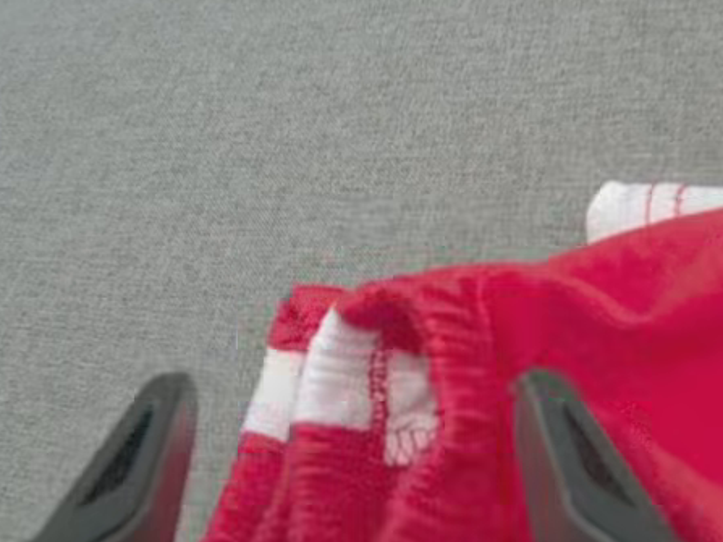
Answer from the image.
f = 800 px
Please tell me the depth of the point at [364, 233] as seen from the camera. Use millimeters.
That's 187mm.

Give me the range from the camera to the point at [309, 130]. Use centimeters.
It's 21.1cm away.

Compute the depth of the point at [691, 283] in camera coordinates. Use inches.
Around 4.9in.

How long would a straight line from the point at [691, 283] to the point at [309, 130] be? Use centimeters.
About 11.4cm, straight-line.

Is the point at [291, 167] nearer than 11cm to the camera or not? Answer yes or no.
no

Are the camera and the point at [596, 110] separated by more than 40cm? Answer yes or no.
no

